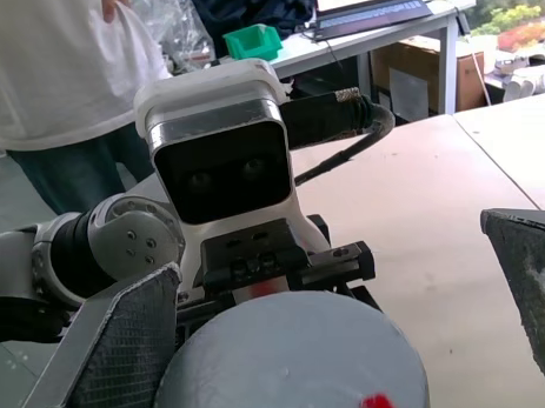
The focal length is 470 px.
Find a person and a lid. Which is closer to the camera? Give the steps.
Person: at (48, 58), depth ≈ 89.0 cm
Lid: at (290, 393), depth ≈ 7.6 cm
Comparison: 7.6 < 89.0
Closer to the camera: lid
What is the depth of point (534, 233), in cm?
8.0
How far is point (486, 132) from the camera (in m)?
0.572
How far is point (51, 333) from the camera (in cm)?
29.6
